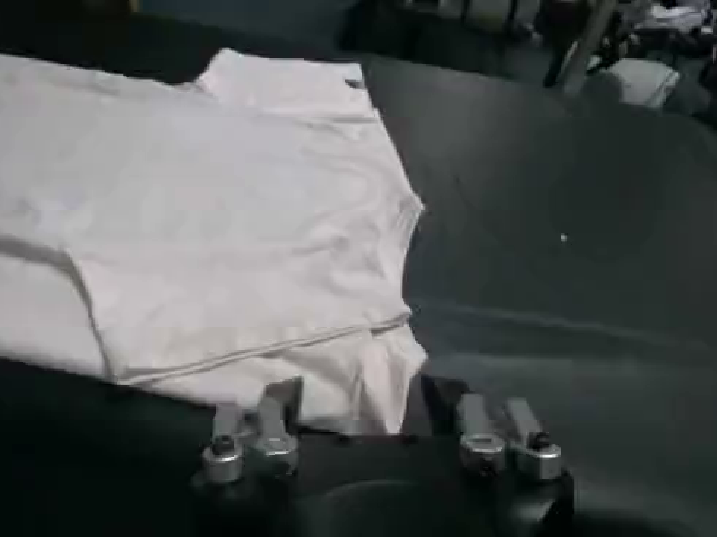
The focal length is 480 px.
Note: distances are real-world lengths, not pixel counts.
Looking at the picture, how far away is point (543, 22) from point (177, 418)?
425.1cm

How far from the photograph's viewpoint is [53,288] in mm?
293

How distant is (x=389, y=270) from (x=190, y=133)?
0.794 feet

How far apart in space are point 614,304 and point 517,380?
126 millimetres

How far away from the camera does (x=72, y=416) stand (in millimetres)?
243

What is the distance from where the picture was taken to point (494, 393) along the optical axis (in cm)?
29.9

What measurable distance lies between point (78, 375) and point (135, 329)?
0.039 m

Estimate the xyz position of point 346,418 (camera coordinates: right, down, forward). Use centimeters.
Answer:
(-0.7, 8.2, 25.9)

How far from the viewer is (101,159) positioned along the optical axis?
39.9cm

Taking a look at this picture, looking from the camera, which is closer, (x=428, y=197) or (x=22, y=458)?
(x=22, y=458)

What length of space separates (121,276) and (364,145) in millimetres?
271

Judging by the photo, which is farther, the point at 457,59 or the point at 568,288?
the point at 457,59

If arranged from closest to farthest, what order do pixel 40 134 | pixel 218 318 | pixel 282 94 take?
pixel 218 318, pixel 40 134, pixel 282 94

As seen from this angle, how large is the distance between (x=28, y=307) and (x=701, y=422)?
427 mm

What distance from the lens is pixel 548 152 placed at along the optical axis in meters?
0.543

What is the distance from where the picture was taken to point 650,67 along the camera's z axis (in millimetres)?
2537

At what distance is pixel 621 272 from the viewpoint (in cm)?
40.6

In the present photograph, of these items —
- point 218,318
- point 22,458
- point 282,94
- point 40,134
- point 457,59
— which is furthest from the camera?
point 457,59

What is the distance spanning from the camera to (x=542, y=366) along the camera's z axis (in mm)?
320

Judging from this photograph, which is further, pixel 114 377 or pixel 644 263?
pixel 644 263

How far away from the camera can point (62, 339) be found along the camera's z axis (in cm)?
26.9

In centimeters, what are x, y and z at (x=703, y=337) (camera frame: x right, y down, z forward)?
(26.0, 5.2, 36.4)

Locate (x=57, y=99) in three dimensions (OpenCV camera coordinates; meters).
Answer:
(-0.299, -0.167, 0.460)
